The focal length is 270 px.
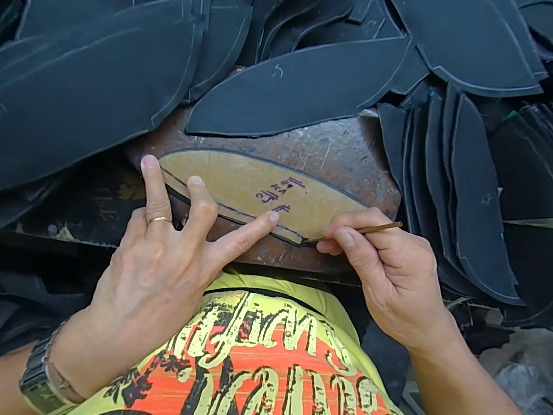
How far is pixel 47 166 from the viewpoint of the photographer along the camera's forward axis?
206 mm

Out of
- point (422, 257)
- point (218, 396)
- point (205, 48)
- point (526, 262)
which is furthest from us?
point (526, 262)

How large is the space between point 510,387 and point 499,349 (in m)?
0.152

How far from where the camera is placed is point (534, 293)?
0.283 meters

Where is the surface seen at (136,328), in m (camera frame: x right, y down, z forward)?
(-0.093, 0.081, 0.180)

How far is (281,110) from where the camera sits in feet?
0.826

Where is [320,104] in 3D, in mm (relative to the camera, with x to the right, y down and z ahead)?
(42, -99, 260)

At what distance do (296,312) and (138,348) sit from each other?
131 millimetres

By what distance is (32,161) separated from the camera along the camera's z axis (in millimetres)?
202

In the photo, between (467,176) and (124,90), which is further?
(467,176)

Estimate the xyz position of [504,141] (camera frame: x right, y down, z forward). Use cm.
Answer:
(22.6, -6.5, 26.8)

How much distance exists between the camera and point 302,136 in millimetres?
260

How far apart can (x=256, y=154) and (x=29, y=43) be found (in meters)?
0.178

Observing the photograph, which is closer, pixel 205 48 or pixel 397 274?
pixel 397 274

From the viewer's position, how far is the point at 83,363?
0.558 feet

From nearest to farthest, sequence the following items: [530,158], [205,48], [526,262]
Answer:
[205,48] < [530,158] < [526,262]

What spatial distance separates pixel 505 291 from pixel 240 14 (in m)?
0.383

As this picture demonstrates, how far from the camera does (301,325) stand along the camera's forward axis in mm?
244

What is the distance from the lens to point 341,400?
182 mm

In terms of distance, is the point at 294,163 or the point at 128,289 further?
the point at 294,163

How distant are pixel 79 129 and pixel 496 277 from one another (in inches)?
16.67

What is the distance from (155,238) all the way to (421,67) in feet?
0.956

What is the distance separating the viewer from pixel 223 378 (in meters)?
0.180
